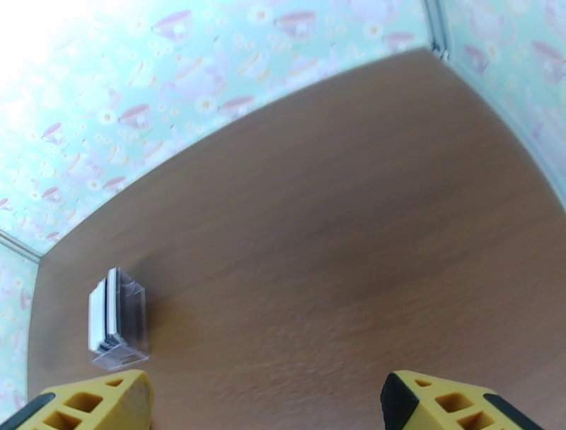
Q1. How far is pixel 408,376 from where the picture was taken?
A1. 0.08 m

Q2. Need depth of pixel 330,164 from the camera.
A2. 0.36 m

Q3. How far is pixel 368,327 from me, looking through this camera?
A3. 0.25 m

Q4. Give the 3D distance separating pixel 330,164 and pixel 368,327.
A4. 0.20 m

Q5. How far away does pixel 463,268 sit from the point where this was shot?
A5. 0.24 m

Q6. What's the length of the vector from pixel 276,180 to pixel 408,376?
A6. 0.32 m

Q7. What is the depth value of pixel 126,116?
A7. 0.45 m

